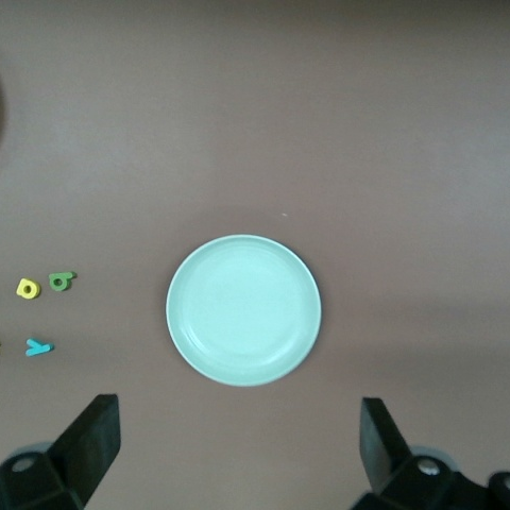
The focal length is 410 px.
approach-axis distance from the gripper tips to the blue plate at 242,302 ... 15.0in
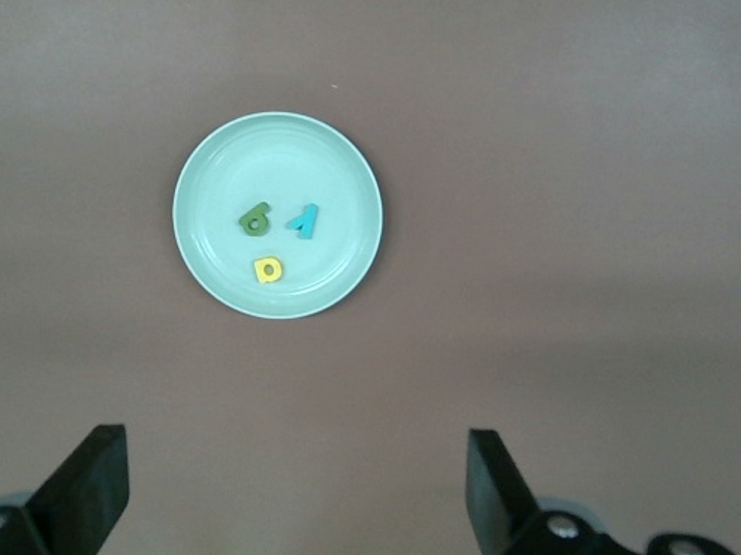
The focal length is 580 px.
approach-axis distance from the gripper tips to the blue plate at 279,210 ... 16.1in
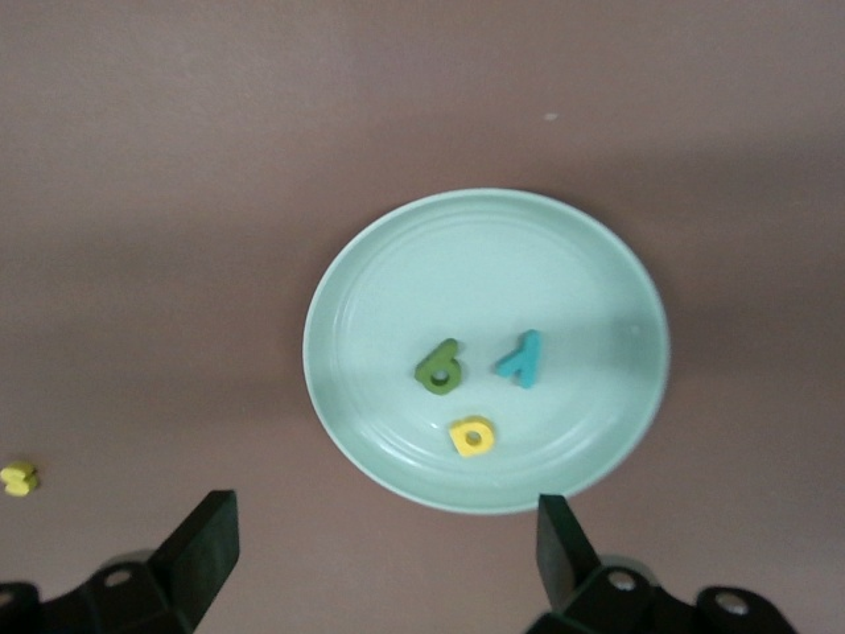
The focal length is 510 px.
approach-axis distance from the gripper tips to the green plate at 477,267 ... 4.9in
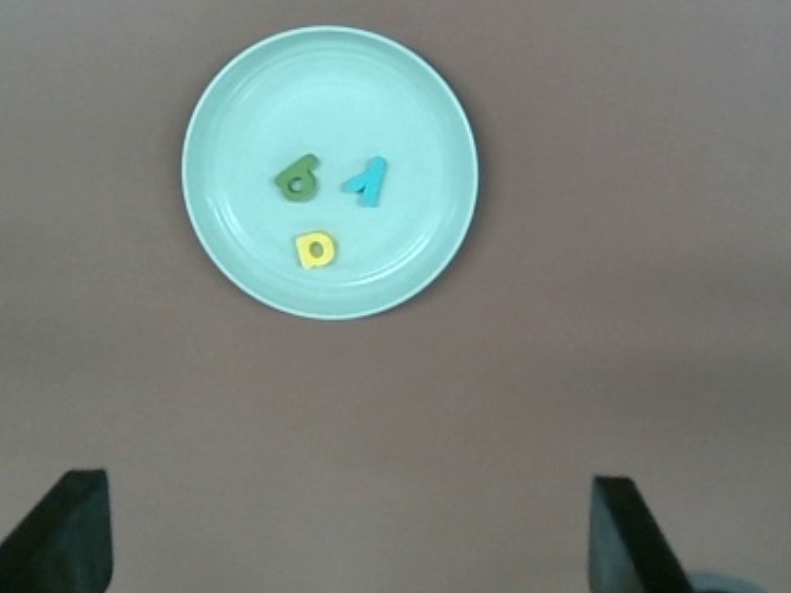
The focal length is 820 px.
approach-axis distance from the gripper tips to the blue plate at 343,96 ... 16.0in
